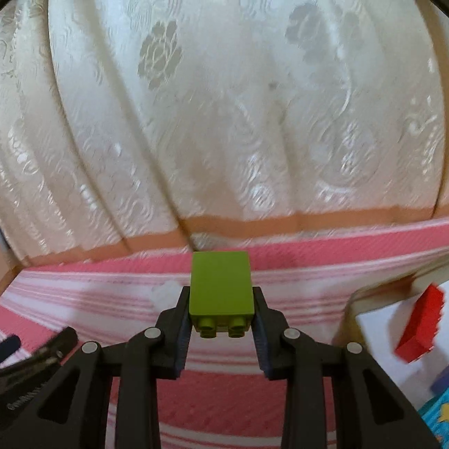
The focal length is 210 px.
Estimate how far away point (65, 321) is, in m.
0.215
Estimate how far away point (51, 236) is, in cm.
30.6
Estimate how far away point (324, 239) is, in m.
0.260
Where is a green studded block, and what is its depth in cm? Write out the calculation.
Location: (222, 298)
Opposite edges: (189, 295), (252, 294)
Size in pixels = √((252 − 189)² + (295 − 294)²) = 63 px
Actual size ≈ 3.1 cm
Depth = focal length × actual size / size in pixels = 210 × 3.1 / 63 = 10.3 cm
